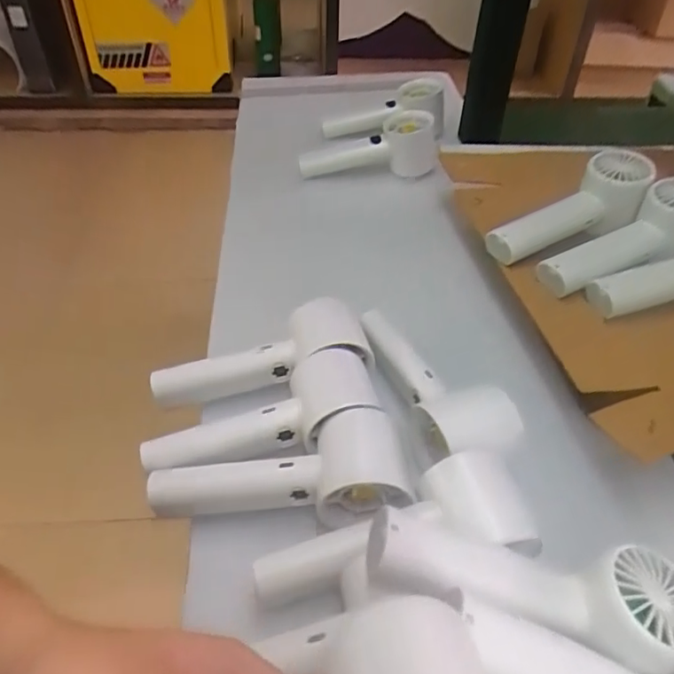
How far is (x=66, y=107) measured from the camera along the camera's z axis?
2.10m

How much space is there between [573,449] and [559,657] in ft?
0.57

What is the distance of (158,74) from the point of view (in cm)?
215.5

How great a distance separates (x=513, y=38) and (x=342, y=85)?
280 mm

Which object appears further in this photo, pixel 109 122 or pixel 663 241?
pixel 109 122

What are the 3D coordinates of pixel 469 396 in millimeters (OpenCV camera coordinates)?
(87, 39, 368)

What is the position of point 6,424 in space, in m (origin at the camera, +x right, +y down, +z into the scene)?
(-1.300, 0.344, 2.209)

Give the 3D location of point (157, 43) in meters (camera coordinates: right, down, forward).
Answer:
(-0.655, -1.073, 2.049)

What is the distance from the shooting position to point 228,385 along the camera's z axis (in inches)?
16.50

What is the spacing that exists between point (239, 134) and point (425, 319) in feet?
2.16

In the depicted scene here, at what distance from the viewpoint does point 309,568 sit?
12.34 inches

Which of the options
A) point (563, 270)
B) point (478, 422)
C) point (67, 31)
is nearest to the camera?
point (478, 422)

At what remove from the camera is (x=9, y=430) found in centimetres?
221.8

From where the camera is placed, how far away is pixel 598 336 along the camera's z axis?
41.4 cm

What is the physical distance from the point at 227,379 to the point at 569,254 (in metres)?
0.29

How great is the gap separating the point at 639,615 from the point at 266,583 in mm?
186

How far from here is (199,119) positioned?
2.37 meters

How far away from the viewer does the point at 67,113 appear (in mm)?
2130

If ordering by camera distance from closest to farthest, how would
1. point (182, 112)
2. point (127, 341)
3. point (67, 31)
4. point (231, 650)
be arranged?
point (231, 650) < point (67, 31) < point (127, 341) < point (182, 112)

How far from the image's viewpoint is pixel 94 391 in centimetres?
219.0

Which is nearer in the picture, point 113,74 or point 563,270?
point 563,270

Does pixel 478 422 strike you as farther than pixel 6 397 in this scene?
No

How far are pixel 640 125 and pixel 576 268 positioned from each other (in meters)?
0.62
